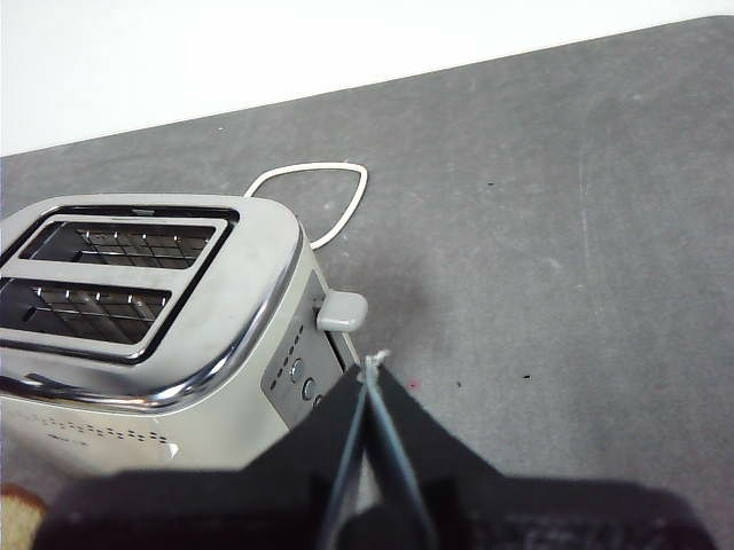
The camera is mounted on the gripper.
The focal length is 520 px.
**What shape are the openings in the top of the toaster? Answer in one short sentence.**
They are long, narrow rectangles.

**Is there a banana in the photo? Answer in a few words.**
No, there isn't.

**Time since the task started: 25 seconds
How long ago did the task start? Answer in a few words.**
25 seconds ago

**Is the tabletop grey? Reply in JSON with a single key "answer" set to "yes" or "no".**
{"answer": "yes"}

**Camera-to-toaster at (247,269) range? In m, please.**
0.284

